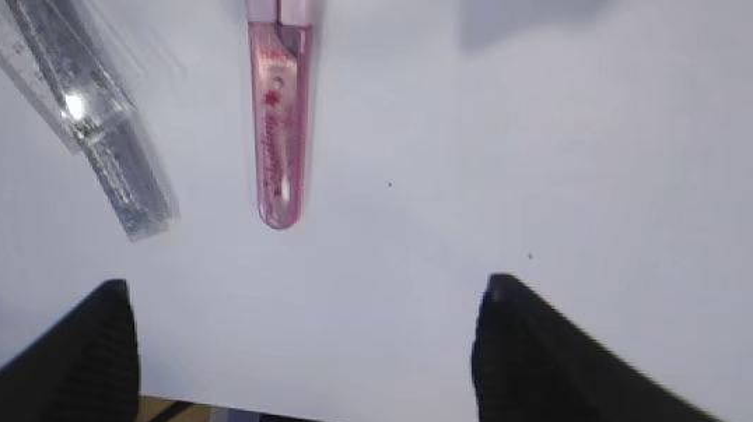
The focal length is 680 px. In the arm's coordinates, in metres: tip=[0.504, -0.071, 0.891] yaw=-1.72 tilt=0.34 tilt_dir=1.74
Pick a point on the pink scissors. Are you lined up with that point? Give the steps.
Pink scissors: at (282, 53)
Going straight down, the gripper lands at: (399, 83)
Gap right in the image ≈ -0.034 m
Gap up in the image ≈ 0.007 m
Image right, in the arm's axes = (cos(yaw), sin(yaw)) = (cos(-1.72), sin(-1.72)) = (-0.149, -0.989)
Image up, in the arm's axes = (-sin(yaw), cos(yaw)) = (0.989, -0.149)
Move = gap right × image right + gap up × image up = -0.034 × (-0.149, -0.989) + 0.007 × (0.989, -0.149) = (0.012, 0.033) m
New position = tip + move = (0.504, -0.071) + (0.012, 0.033) = (0.516, -0.038) m
Distance to move = √(0.012² + 0.033²) = 0.035 m
Lined up (within 0.02 m)? 0.035 ≥ 0.02, so no
